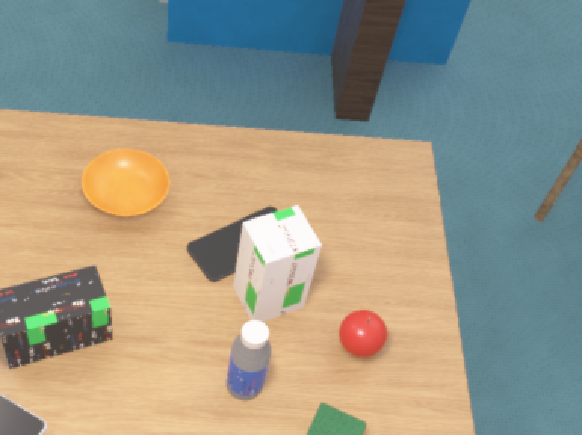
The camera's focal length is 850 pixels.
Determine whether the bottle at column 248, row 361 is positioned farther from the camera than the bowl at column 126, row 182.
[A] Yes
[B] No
B
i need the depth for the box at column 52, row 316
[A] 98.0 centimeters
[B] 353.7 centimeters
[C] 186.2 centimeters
A
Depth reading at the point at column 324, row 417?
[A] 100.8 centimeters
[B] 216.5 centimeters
A
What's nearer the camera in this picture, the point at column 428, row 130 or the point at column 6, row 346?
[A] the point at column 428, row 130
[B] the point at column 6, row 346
B
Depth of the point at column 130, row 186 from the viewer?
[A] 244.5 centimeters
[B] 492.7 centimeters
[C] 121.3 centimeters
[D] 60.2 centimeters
C
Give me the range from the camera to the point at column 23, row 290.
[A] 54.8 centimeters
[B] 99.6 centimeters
B
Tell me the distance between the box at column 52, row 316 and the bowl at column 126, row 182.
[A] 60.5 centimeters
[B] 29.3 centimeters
B
